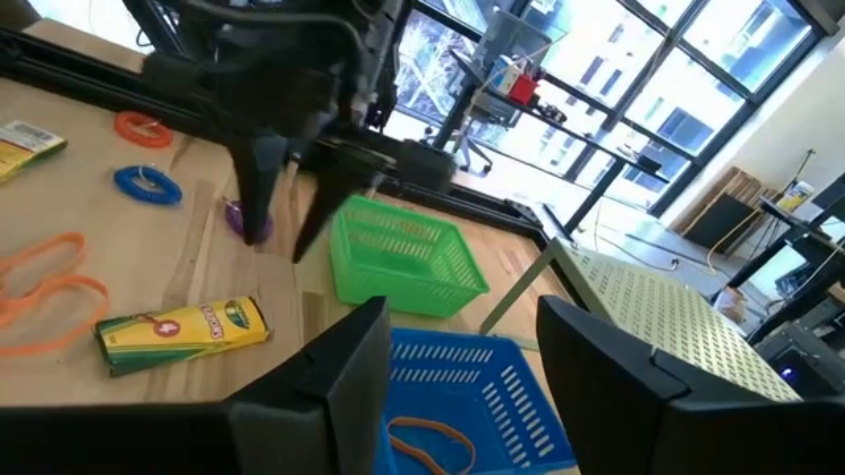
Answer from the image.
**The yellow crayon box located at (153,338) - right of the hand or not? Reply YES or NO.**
NO

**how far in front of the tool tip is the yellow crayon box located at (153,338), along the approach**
0.133 meters

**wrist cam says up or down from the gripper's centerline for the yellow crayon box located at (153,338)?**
down

